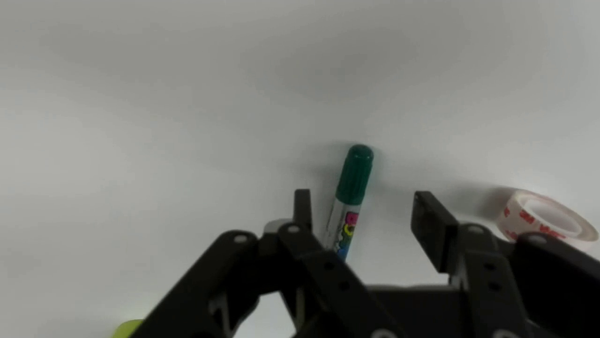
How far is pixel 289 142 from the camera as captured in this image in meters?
0.21

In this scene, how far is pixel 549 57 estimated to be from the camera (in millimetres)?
172

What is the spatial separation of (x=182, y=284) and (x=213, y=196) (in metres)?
0.15

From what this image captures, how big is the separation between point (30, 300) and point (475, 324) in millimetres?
385

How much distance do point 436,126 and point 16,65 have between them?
9.98 inches

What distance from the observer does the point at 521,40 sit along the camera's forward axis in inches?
6.68

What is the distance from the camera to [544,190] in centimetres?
20.6

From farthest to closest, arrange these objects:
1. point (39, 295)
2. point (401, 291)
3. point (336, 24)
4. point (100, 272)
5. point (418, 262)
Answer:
1. point (39, 295)
2. point (100, 272)
3. point (418, 262)
4. point (336, 24)
5. point (401, 291)

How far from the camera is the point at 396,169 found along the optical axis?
0.21 metres

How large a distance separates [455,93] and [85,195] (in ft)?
0.84

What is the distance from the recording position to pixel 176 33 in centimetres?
18.9

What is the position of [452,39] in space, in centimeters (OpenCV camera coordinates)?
(7.6, -6.6, 17.3)

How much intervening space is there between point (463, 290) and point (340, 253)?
0.14 meters

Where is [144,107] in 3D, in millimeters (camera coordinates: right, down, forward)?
(-97, -39, 212)

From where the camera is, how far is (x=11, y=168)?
0.806ft

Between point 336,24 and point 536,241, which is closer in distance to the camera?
point 536,241

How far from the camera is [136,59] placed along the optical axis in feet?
0.65

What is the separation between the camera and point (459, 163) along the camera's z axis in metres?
0.20

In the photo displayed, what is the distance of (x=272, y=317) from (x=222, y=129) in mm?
170

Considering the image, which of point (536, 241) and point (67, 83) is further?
point (67, 83)

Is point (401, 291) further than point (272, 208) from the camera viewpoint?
No

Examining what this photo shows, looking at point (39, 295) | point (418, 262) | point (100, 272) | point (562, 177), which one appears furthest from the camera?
point (39, 295)

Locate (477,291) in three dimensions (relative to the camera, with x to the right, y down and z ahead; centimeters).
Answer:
(4.3, 3.0, 8.5)
